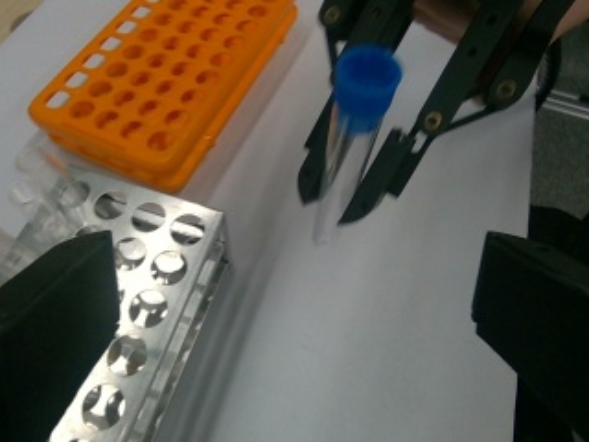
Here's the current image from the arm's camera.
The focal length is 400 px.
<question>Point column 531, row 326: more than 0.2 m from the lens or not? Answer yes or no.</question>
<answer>No</answer>
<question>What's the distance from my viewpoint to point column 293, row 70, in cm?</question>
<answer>About 37.6 cm</answer>
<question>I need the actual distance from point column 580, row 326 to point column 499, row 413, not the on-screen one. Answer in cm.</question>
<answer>About 22.5 cm</answer>
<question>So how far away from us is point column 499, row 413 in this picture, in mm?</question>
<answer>About 256 mm</answer>
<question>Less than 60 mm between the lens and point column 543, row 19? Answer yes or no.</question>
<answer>No</answer>
